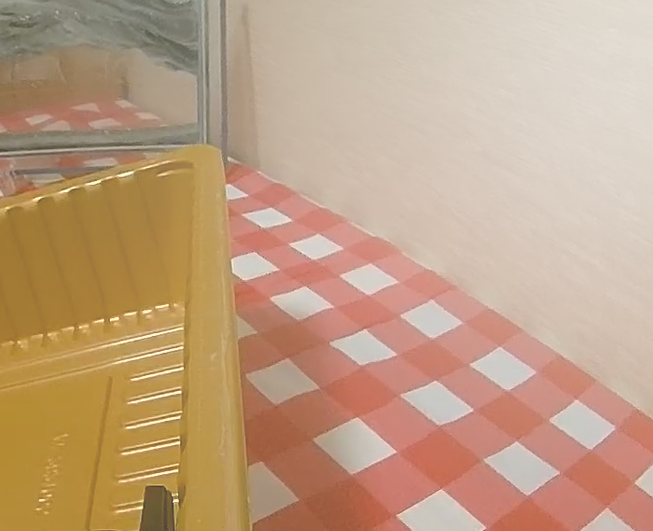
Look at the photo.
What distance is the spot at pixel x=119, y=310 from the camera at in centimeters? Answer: 29.4 centimetres.
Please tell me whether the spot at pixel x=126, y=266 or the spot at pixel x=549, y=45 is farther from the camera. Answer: The spot at pixel x=549, y=45.
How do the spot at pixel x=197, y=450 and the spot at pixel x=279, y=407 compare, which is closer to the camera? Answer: The spot at pixel x=197, y=450.
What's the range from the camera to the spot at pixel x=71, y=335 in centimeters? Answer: 29.0 centimetres.
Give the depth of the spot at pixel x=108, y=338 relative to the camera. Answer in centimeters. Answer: 28.4 centimetres.
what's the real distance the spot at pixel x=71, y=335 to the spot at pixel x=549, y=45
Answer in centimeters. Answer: 28.8 centimetres.
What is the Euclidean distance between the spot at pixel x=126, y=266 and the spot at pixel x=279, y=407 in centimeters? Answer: 9.8 centimetres.
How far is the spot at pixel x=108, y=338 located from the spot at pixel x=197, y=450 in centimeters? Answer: 17.3 centimetres.
